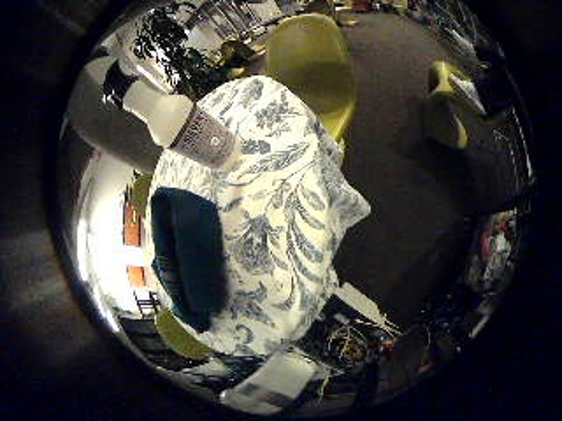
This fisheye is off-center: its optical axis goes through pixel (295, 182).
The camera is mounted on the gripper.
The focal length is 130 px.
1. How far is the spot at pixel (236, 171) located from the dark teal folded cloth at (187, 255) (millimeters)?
Around 158 millimeters.
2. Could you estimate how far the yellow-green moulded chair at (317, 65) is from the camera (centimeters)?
Estimated at 46.7 centimeters.
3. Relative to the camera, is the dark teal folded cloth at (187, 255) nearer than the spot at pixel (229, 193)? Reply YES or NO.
YES
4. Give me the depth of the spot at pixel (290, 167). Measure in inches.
Around 7.3 inches.
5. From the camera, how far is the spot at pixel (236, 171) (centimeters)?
Approximately 22.6 centimeters.
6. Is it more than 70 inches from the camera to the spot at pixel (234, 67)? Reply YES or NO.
YES
